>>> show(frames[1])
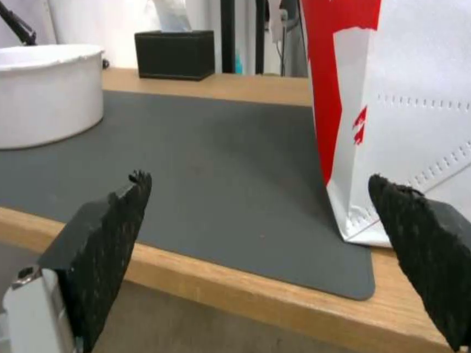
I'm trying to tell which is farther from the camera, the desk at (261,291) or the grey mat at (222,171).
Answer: Probably the grey mat.
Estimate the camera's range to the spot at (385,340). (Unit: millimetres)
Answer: 180 millimeters from the camera.
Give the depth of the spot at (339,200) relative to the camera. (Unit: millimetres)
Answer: Estimated at 237 millimeters.
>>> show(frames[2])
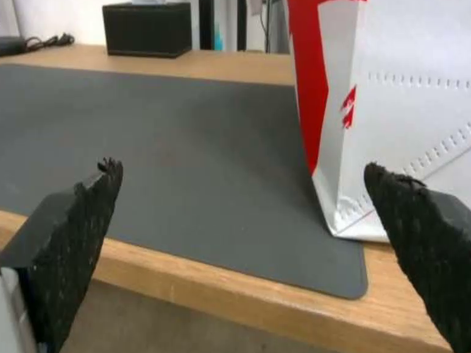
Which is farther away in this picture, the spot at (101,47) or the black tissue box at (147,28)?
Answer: Looks like the spot at (101,47).
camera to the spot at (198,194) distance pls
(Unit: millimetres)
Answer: Maybe 290 millimeters.
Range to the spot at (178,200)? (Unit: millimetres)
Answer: Approximately 281 millimeters.
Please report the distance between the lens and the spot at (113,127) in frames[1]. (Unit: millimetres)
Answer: Roughly 478 millimeters from the viewpoint.
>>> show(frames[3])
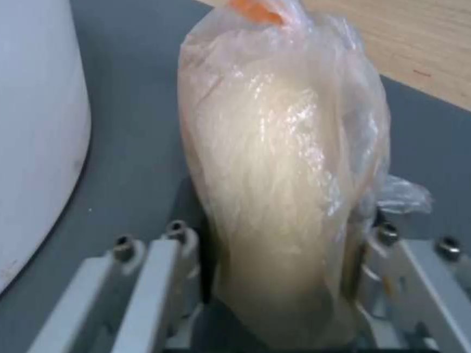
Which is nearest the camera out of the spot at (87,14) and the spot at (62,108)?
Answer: The spot at (62,108) is closer.
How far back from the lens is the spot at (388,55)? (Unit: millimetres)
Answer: I'd say 191 millimeters.
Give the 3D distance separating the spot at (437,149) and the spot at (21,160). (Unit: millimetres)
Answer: Straight line: 201 millimeters.
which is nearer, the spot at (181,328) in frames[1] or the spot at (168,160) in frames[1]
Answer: The spot at (168,160) in frames[1] is nearer the lens.
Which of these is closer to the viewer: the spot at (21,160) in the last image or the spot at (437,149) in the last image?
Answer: The spot at (21,160) in the last image is in front.
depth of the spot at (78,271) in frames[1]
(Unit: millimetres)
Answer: Its depth is about 75 millimeters.
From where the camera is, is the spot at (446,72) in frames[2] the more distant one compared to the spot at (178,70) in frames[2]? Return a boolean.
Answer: False
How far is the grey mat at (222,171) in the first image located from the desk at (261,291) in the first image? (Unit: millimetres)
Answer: That's roughly 159 millimeters.
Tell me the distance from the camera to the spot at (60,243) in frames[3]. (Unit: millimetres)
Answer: I'd say 114 millimeters.
